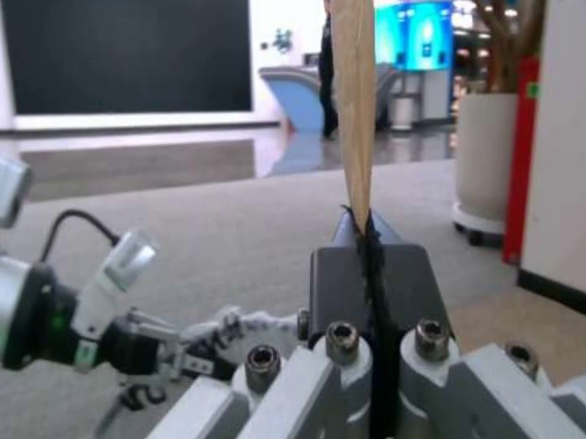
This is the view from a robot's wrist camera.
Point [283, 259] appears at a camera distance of 158 cm.
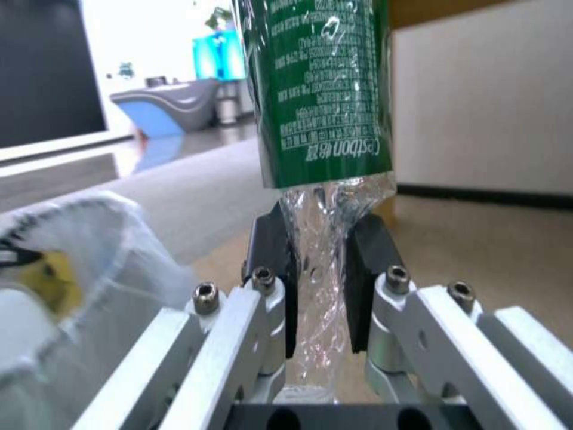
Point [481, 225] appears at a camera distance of 107 cm.
